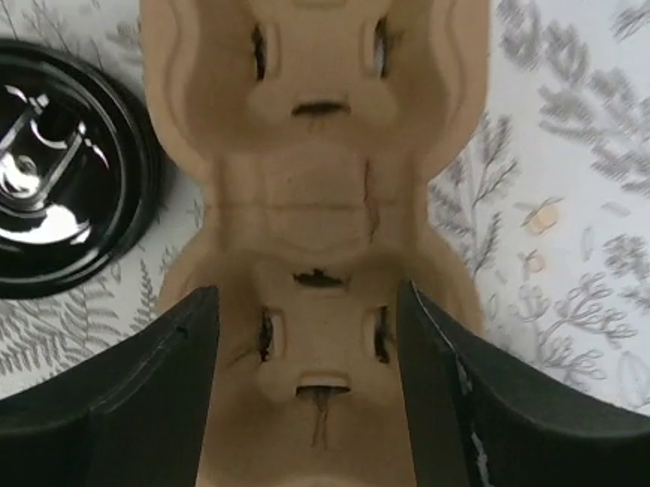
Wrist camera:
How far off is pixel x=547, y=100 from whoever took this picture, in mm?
243 mm
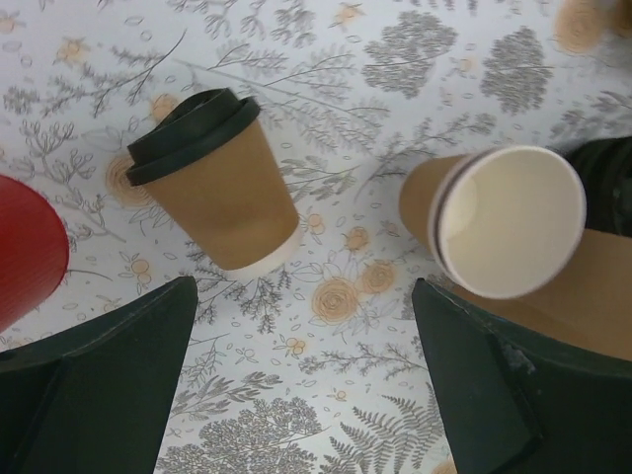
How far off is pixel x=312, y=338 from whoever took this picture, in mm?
333 mm
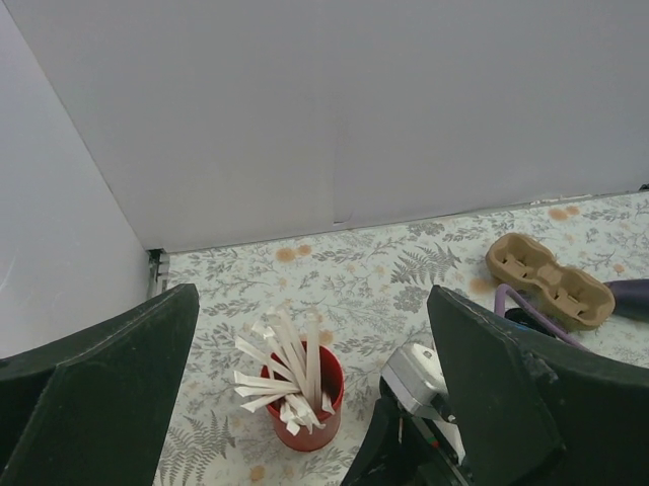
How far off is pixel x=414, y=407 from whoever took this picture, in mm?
242 mm
